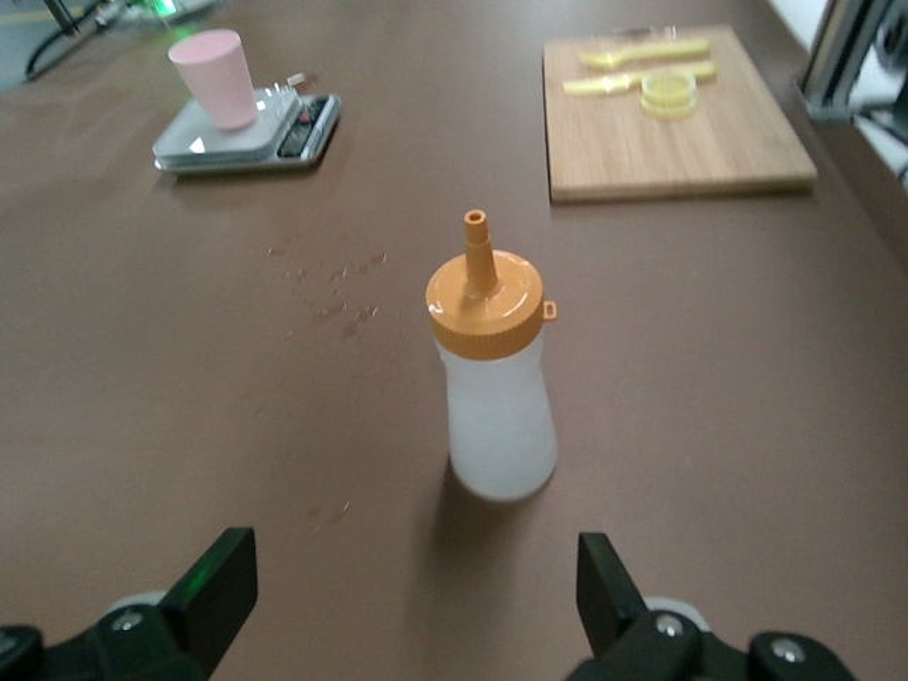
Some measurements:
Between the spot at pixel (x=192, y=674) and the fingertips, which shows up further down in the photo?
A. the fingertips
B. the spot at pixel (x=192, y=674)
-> B.
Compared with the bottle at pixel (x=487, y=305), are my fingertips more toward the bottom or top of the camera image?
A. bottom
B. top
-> A.
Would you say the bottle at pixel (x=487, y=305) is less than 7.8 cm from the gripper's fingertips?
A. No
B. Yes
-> A.
